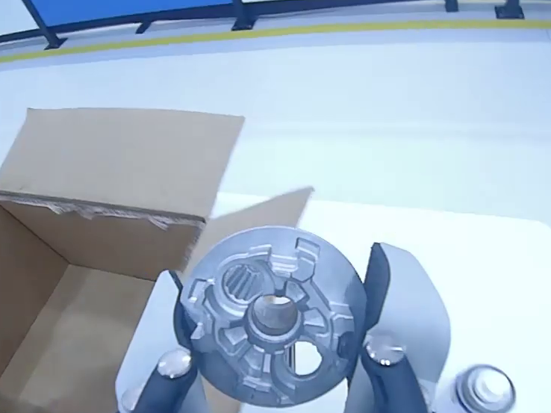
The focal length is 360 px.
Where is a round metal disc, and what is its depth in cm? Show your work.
Location: (272, 287)
Edges: (255, 228), (299, 403)
Span in pixels = √((299 - 255)² + (403 - 228)²) = 180 px
Physical span ≈ 5.5 cm
Distance = focal length × physical span / span in pixels = 360 × 5.5 / 180 = 11.0 cm
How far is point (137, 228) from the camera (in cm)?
38.0
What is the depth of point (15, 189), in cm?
40.0
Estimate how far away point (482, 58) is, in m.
1.653
